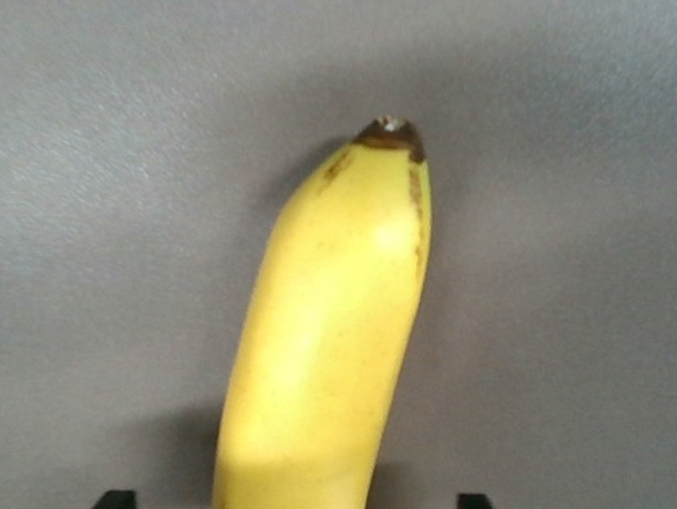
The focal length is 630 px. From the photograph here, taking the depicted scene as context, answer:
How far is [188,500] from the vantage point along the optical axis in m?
0.172

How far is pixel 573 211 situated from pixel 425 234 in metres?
0.050

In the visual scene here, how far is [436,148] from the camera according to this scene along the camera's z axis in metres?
0.156

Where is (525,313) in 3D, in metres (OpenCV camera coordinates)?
(0.049, 0.016, 0.163)

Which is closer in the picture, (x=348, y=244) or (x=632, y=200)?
(x=348, y=244)

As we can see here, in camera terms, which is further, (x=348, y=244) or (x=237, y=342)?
(x=237, y=342)

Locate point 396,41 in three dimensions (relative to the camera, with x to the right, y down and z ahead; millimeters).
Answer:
(14, -50, 152)

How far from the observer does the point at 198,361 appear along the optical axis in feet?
0.542

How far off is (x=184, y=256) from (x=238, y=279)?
0.015 m

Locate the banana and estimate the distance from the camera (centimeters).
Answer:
(322,372), 12.7 centimeters

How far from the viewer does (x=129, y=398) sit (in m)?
0.167

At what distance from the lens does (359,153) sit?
130 millimetres

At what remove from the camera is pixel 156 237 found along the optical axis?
0.523 feet

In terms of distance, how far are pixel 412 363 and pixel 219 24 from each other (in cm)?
9.7

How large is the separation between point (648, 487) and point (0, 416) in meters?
0.182

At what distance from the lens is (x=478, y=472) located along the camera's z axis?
0.561ft

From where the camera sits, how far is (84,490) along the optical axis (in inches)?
6.75
